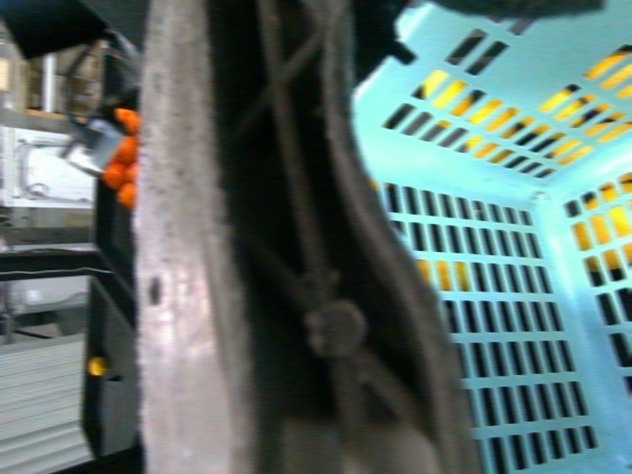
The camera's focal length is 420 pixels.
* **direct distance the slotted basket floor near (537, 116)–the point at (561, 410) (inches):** 7.5
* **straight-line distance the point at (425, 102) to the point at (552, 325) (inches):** 7.3
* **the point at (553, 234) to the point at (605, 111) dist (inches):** 4.0
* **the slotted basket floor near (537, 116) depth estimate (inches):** 10.4
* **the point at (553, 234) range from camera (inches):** 12.8
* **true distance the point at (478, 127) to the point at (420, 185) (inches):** 2.3
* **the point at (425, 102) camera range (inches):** 9.8
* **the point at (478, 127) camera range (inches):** 10.6
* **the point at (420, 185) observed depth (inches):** 12.2
